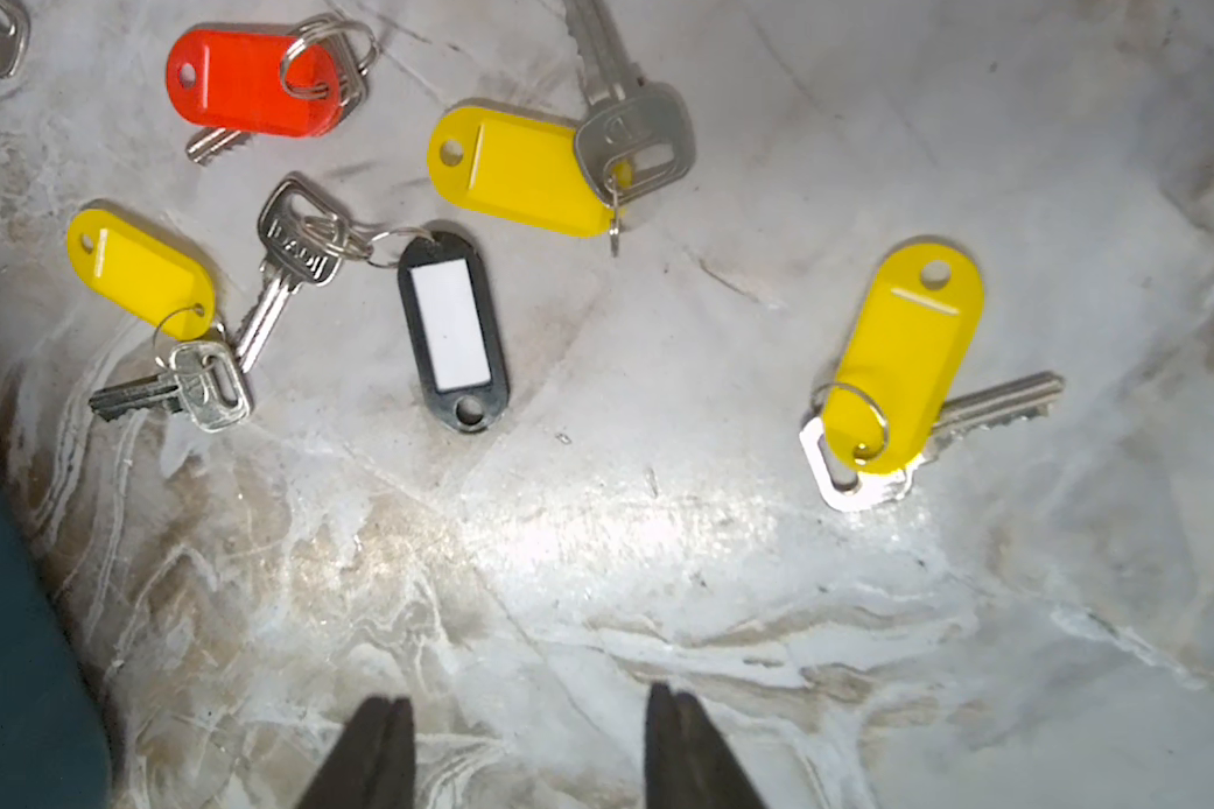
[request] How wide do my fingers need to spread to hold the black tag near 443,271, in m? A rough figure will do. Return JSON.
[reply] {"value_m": 0.02}
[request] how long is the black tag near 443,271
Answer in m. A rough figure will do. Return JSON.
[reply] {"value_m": 0.05}
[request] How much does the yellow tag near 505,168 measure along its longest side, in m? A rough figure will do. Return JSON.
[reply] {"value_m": 0.04}
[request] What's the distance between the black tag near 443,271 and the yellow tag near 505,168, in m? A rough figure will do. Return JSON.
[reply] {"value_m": 0.03}
